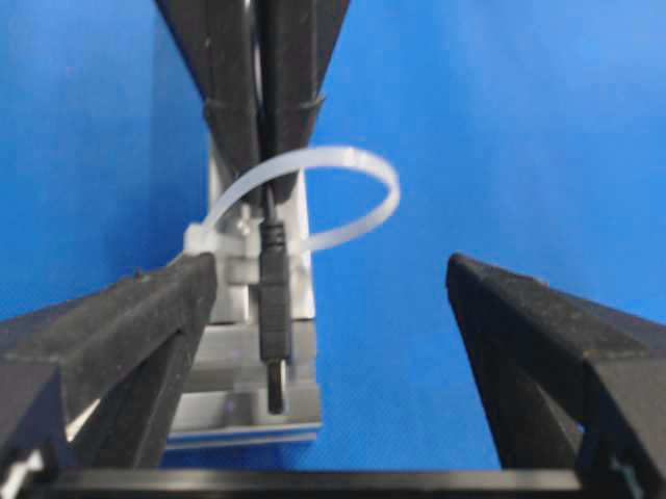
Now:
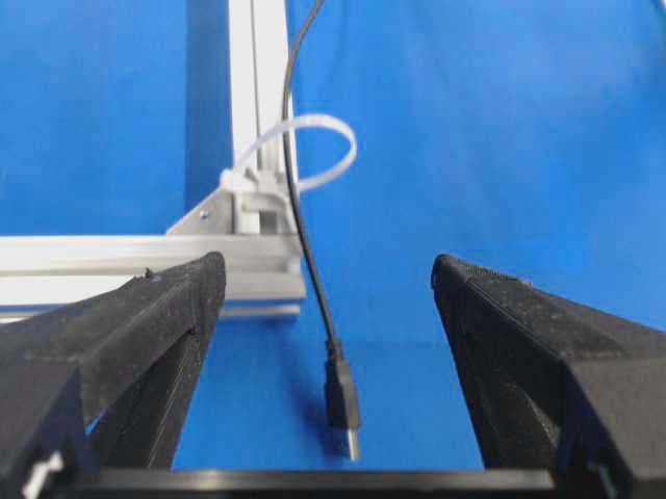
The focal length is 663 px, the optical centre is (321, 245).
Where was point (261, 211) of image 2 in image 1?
[252, 284]
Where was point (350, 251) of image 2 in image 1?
[390, 326]
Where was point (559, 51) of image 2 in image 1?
out of view
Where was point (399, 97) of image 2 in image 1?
[456, 88]
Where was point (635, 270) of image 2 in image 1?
out of view
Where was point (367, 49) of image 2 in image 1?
[409, 21]
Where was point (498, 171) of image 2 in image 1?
[604, 193]
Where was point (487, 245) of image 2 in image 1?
hidden
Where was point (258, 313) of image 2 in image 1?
[250, 443]
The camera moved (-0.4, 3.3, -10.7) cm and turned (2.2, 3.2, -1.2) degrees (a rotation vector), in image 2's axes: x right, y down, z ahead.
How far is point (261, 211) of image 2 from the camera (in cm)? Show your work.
Same point in image 1: (252, 284)
Lens distortion: small
With the camera's turn undone = (252, 284) rotated by (-2.2, -3.2, 1.2) degrees = (213, 308)
Parallax in y = 308 − 211 = 97 px
Pixels from centre = 308 − 245 = 63 px
Depth = (focal length × move down − pixels from centre × move ahead) ÷ parallax = (663 × 3.3 − 63 × (-10.7)) ÷ 97 = (2187.9 − (-674.1)) ÷ 97 = 2862 ÷ 97 = 29.5 cm
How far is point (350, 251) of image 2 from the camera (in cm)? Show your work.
Same point in image 1: (390, 326)
Lens distortion: small
With the camera's turn undone = (390, 326) rotated by (-2.2, -3.2, 1.2) degrees = (351, 353)
Parallax in y = 353 − 251 = 102 px
Pixels from centre = 353 − 245 = 108 px
Depth = (focal length × move down − pixels from centre × move ahead) ÷ parallax = (663 × 3.3 − 108 × (-10.7)) ÷ 102 = (2187.9 − (-1155.6)) ÷ 102 = 3343.5 ÷ 102 = 32.8 cm
